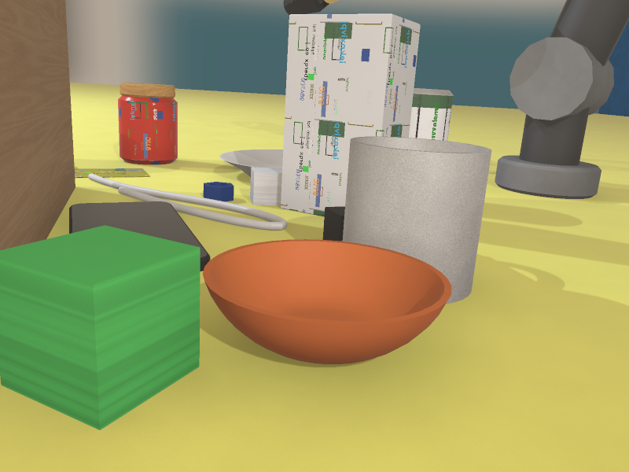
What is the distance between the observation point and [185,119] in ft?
4.72

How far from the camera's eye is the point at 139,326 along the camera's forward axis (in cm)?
18.0

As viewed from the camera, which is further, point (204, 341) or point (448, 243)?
point (448, 243)

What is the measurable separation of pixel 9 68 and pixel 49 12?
152 millimetres

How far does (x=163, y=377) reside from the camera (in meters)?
0.20

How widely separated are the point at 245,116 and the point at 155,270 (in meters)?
1.58

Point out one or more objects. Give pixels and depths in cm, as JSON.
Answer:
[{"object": "mug", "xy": [419, 201], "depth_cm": 27.6}, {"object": "card", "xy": [112, 172], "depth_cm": 60.8}]

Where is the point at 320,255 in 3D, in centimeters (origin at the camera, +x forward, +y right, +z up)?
(28.4, 0.3, -1.0)

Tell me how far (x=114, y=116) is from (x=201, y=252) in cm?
116.9

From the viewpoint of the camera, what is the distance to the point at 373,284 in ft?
0.90

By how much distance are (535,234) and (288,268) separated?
10.42 inches

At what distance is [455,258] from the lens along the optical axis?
28.8 cm

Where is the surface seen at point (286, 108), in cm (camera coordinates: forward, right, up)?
(46.7, -2.4, 10.7)

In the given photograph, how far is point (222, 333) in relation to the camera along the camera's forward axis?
0.800ft

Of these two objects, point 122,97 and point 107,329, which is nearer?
point 107,329

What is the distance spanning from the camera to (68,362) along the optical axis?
0.17 metres

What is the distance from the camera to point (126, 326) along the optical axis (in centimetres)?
17.5

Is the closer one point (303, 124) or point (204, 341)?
point (204, 341)
